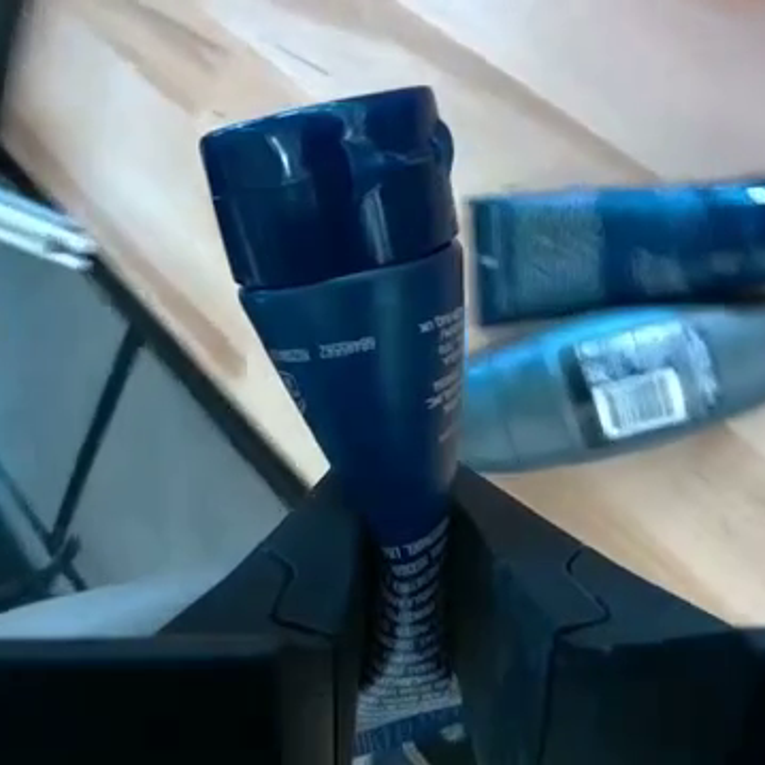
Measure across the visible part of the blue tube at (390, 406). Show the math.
Actual span ≈ 6.3 cm
Endpoints: (315, 105), (442, 613)
Apparent span = √((442 - 315)² + (613 - 105)²) = 524 px
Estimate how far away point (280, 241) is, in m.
0.076
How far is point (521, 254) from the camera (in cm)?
23.1
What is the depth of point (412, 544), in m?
0.086
